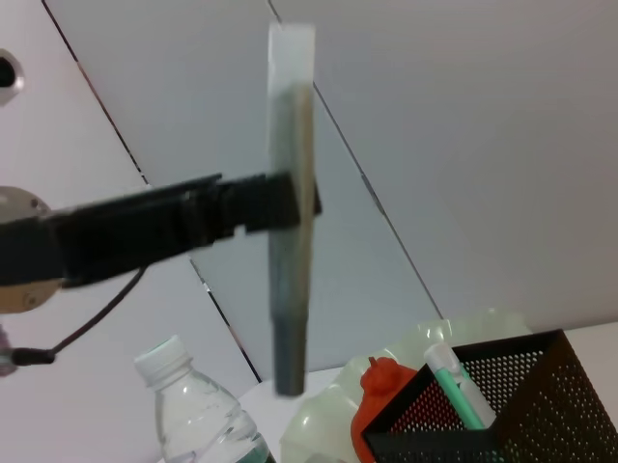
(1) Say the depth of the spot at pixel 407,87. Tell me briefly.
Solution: From where the picture was taken, the spot at pixel 407,87 is about 56.1 cm away.
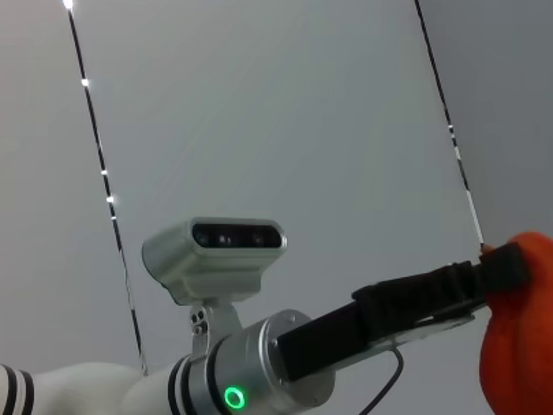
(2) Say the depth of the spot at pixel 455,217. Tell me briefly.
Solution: From where the picture was taken, the spot at pixel 455,217 is about 97.9 cm away.
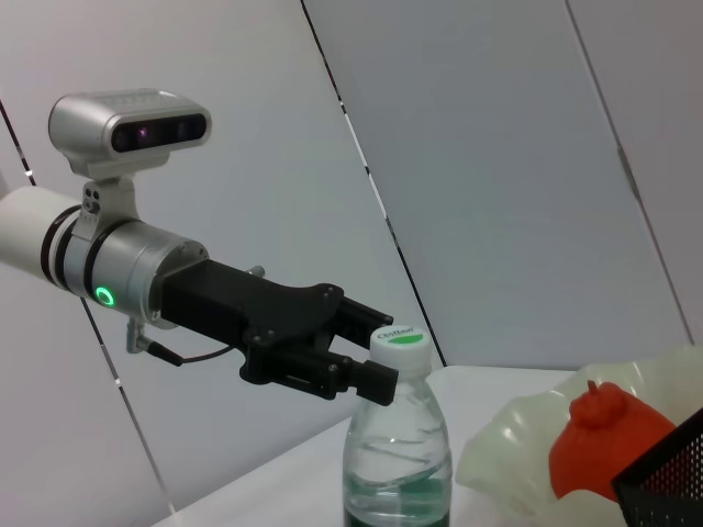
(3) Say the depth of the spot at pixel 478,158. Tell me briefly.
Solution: From where the picture was taken, the spot at pixel 478,158 is about 74.3 cm away.
